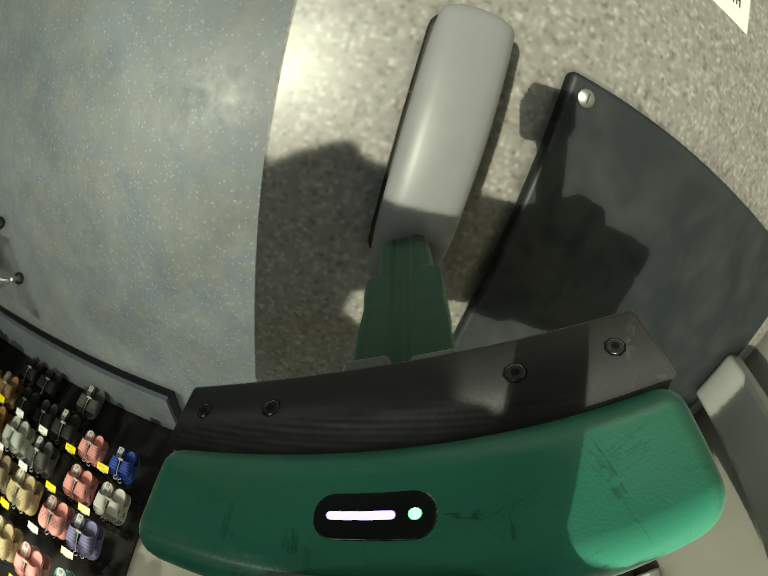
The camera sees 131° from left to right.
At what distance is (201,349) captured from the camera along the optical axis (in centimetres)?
163.2

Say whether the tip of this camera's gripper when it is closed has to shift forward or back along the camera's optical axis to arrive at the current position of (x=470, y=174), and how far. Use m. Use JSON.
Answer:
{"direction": "back", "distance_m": 0.021}

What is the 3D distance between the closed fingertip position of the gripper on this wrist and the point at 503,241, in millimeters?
76

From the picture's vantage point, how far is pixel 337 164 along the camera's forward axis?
18.2cm

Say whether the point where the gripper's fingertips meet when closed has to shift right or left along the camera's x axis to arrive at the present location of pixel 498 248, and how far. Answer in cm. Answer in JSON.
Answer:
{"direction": "right", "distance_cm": 6.0}

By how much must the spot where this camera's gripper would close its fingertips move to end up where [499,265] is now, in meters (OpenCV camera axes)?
(0.061, 0.000, 0.049)

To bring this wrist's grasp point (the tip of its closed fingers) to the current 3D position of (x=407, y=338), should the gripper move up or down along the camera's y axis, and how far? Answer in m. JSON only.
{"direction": "down", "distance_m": 0.028}

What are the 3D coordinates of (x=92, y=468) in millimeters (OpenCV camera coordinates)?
(-2101, 1301, 1509)

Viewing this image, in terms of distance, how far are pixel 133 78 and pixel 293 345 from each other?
4.420 feet

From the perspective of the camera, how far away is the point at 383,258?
13.5 centimetres

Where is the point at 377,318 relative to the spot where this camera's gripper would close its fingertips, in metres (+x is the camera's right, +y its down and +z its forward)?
(-0.013, 0.024, -0.049)

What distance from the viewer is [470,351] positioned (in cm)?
6.4

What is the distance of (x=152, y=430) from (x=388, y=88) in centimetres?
279.2

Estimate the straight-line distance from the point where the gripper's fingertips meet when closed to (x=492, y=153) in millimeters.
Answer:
82

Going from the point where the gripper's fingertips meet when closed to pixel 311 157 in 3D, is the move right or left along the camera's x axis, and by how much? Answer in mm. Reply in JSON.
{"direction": "left", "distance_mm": 53}

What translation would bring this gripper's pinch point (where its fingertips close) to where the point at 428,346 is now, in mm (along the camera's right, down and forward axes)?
(1, 30, -65)

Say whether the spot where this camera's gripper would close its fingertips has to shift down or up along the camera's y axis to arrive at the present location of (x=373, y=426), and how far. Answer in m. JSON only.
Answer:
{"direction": "down", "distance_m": 0.039}

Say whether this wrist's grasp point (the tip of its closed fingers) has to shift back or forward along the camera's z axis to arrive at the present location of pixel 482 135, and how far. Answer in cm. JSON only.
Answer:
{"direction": "back", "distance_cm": 2.9}

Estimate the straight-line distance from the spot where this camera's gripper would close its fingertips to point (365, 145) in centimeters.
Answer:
7.2

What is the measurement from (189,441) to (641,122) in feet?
0.813
